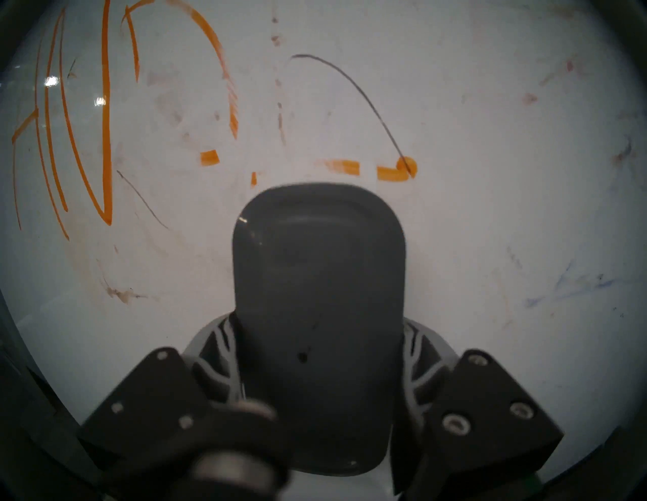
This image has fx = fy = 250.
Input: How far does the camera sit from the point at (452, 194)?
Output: About 8.9 centimetres.
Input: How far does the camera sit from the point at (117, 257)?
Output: About 12.3 centimetres.
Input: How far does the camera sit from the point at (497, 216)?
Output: About 8.9 centimetres.
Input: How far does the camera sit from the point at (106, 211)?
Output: About 11.4 centimetres.
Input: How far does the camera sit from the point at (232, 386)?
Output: About 6.5 centimetres.
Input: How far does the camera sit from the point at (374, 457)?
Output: About 8.8 centimetres.
